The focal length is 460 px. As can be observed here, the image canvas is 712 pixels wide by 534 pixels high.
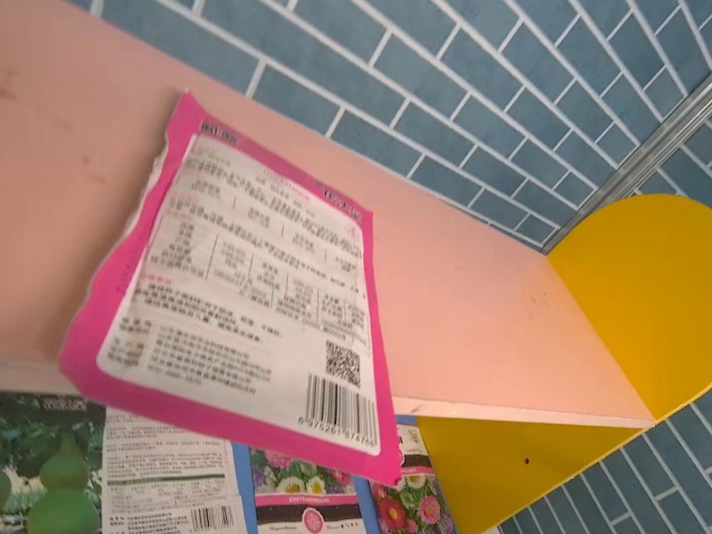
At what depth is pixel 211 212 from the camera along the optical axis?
20.1 centimetres

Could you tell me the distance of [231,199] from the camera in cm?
21.5

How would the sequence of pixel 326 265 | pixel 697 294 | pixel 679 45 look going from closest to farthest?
1. pixel 326 265
2. pixel 697 294
3. pixel 679 45

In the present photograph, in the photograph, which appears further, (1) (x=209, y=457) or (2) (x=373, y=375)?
(1) (x=209, y=457)

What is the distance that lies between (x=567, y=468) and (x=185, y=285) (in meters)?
0.421

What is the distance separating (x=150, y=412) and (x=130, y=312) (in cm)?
3.3

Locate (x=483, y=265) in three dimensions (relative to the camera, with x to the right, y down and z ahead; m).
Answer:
(0.103, 0.001, 0.366)

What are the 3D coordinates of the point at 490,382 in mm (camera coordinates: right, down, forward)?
(76, 62, 249)

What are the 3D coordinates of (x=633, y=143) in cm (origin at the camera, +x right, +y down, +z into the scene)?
(43.8, -17.9, 72.2)

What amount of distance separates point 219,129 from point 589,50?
20.16 inches

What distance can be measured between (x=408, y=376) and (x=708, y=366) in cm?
31.2

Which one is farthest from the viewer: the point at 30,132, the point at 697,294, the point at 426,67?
the point at 426,67

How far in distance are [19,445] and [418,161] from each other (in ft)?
1.588

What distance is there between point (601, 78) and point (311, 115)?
38.6 centimetres

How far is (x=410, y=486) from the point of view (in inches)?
20.49

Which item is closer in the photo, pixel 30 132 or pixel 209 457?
pixel 30 132

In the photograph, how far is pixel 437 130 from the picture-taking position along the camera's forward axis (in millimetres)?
592

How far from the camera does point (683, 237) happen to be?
1.299 feet

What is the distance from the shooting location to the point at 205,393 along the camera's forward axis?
0.475 ft

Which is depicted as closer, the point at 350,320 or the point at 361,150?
the point at 350,320

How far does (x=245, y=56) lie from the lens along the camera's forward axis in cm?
47.2

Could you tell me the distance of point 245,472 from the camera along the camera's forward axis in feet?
1.390

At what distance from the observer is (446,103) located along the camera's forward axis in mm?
570
